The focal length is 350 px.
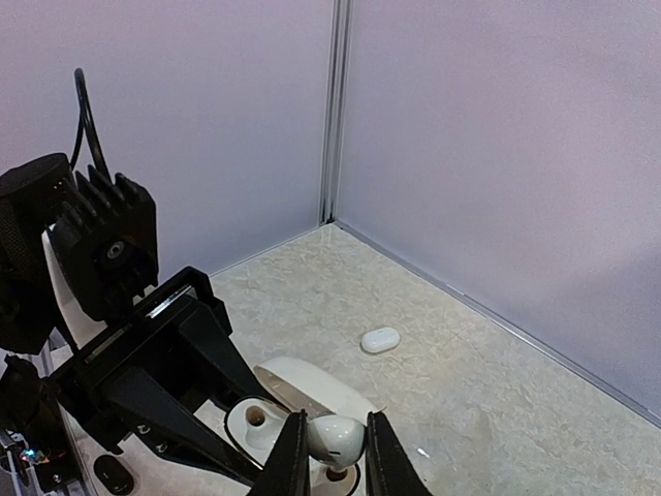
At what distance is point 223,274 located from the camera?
70.2 cm

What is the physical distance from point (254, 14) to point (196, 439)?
0.656 metres

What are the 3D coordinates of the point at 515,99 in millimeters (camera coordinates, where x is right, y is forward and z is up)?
(303, 491, 242)

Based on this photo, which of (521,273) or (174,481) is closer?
(174,481)

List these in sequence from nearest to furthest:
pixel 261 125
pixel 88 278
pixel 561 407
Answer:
pixel 88 278 < pixel 561 407 < pixel 261 125

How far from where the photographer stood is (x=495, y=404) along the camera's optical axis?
0.478m

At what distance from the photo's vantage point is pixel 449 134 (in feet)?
1.996

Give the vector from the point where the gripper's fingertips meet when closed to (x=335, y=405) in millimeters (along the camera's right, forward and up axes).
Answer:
(0, 11, 2)

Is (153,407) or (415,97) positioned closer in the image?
(153,407)

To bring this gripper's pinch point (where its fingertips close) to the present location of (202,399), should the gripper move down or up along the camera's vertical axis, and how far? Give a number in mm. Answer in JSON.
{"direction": "down", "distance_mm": 33}

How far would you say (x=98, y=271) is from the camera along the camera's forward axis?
0.099 meters

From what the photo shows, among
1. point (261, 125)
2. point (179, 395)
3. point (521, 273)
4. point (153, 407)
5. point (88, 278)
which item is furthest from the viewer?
point (261, 125)

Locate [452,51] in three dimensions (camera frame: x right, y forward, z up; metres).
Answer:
(0.214, 0.533, 0.346)

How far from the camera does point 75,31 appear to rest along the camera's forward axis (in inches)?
13.63

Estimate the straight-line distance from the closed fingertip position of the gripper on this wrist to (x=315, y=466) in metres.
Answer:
0.018

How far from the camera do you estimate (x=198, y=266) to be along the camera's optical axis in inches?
28.31

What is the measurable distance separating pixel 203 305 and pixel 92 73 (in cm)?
47.8

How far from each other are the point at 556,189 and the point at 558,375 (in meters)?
0.331

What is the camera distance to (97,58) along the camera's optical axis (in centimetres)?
39.1

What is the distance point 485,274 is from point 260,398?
0.633 metres

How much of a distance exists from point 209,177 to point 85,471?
21.64 inches

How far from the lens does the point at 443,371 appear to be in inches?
21.05

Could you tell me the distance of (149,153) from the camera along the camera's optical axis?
1.744ft

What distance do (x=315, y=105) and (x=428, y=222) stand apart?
357 millimetres

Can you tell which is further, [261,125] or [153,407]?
[261,125]

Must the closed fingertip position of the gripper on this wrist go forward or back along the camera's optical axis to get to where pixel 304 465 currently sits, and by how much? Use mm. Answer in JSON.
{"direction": "back", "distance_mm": 23}

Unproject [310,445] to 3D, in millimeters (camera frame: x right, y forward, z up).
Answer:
(-6, 83, -52)
